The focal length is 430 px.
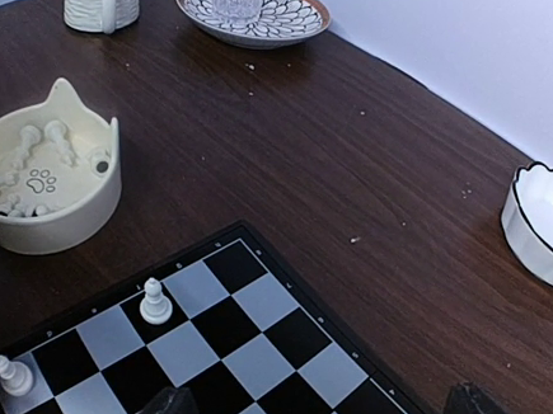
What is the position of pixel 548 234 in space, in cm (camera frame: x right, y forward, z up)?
(27.3, 37.6, -3.1)

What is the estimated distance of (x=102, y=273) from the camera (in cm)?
28.0

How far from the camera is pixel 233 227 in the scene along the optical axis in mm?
308

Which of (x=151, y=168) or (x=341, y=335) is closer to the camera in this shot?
(x=341, y=335)

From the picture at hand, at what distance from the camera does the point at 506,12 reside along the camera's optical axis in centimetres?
43.1

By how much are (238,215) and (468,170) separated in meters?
0.255

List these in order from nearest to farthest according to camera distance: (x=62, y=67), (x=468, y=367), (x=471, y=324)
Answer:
(x=468, y=367)
(x=471, y=324)
(x=62, y=67)

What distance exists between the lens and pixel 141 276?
269 mm

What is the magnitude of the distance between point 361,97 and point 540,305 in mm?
300

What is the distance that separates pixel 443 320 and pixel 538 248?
11.1 centimetres

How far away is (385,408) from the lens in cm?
23.5

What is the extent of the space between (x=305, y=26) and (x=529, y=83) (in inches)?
11.99

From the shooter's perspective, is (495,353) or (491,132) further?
(491,132)

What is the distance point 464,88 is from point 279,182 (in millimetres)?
320

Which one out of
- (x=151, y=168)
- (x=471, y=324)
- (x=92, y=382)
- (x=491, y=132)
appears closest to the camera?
(x=92, y=382)

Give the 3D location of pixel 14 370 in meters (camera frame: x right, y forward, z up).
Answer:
(-0.141, 0.192, -0.088)

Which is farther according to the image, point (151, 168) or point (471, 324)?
point (151, 168)

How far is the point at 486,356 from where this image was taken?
0.933ft

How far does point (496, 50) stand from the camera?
0.464m

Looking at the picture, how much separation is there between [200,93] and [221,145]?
0.082 metres

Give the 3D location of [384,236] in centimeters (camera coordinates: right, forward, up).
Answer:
(8.8, 34.7, -2.5)

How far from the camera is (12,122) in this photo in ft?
1.011

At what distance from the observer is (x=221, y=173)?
36.2 centimetres
